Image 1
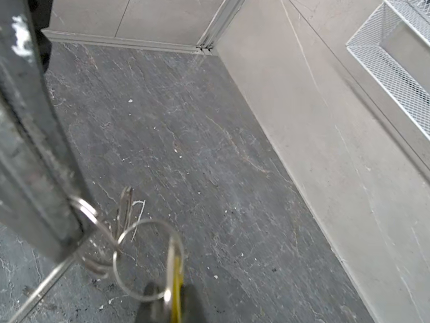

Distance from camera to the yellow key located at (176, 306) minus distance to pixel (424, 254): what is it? -55.6 cm
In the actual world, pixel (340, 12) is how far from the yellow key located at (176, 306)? 72.6 cm
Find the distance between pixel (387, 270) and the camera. 69.0 cm
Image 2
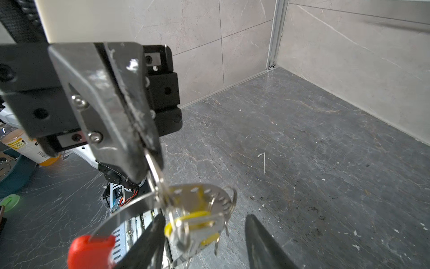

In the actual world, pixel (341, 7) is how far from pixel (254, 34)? 30.0 cm
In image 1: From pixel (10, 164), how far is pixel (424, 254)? 71.0 cm
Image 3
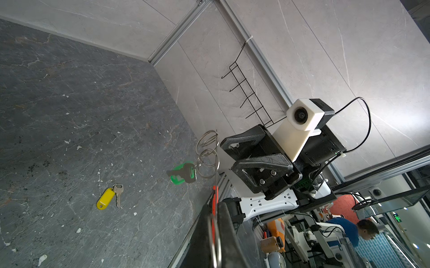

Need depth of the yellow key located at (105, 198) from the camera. 34.8 cm
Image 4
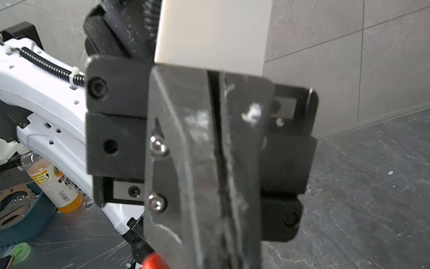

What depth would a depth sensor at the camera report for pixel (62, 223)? 66.5 cm
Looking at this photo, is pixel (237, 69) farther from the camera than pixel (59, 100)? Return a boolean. false
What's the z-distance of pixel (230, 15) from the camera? 10.7 cm
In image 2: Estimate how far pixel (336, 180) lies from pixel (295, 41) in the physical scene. 56.9 cm
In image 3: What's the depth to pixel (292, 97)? 69.0 cm
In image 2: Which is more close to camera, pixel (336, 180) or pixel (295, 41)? pixel (336, 180)
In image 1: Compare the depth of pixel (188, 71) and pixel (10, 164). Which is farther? pixel (188, 71)
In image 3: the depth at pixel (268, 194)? 22.7 cm
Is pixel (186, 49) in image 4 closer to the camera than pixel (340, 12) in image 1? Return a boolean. true
